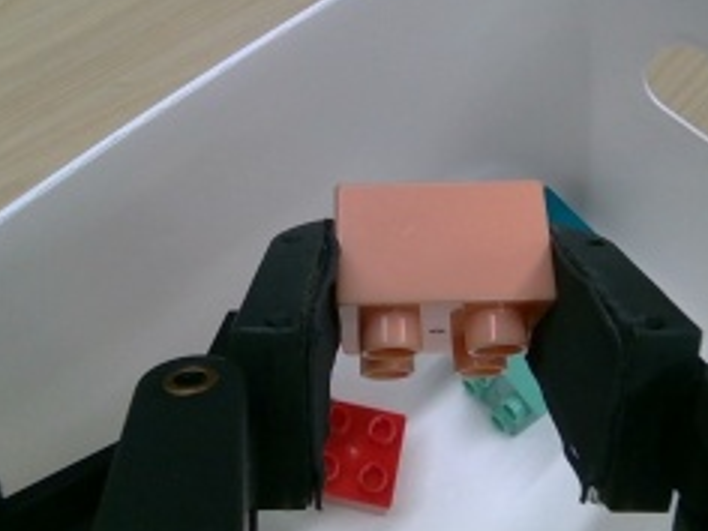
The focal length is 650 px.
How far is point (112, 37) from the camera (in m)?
0.330
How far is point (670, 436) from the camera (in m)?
0.069
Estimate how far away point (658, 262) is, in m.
0.264
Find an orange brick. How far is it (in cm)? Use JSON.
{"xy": [439, 259], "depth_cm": 8.5}
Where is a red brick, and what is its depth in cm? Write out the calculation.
Position in the image: (367, 454)
Edges: (353, 504), (369, 409)
Size in pixels = sqrt((369 - 353)^2 + (504 - 409)^2) = 96 px
Physical size: about 3.1 cm
Distance = focal length * physical size / size in pixels = 650 * 3.1 / 96 = 21.0 cm
